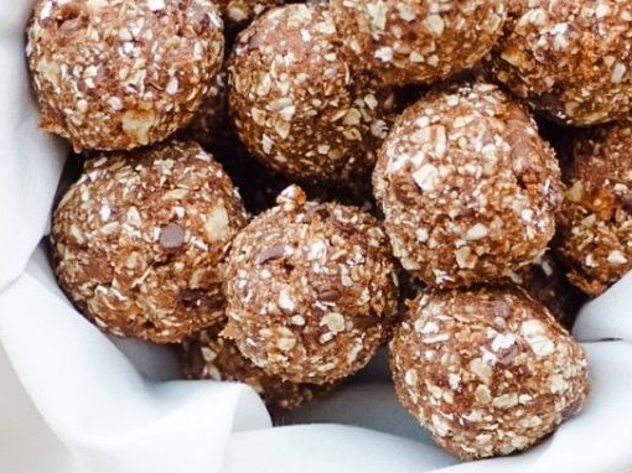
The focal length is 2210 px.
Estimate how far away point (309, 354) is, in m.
0.421
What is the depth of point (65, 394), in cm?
42.1
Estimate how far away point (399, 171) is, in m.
0.412
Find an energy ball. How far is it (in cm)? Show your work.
Pixel: (466, 187)
Edge pixels: (466, 86), (469, 284)
Size in the image = √((469 − 466)² + (284 − 86)²) = 198 px
Real size ≈ 3.7 cm
Distance from the camera = focal length × real size ÷ size in the image = 2210 × 3.7 ÷ 198 = 41.3 cm
